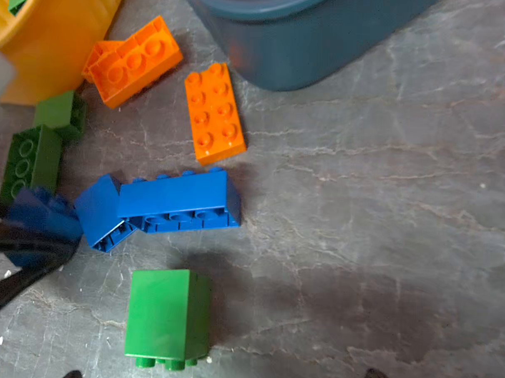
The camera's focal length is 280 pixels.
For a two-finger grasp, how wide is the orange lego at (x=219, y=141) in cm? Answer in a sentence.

To fit around the orange lego at (x=219, y=141), the fingers should spread 3.0 cm.

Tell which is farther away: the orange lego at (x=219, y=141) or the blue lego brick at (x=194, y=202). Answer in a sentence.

Measured from the camera, the farther of the orange lego at (x=219, y=141) and the blue lego brick at (x=194, y=202) is the orange lego.

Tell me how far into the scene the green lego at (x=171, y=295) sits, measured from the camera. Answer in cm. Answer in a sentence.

Looking through the camera, the green lego at (x=171, y=295) is about 13.4 cm away.

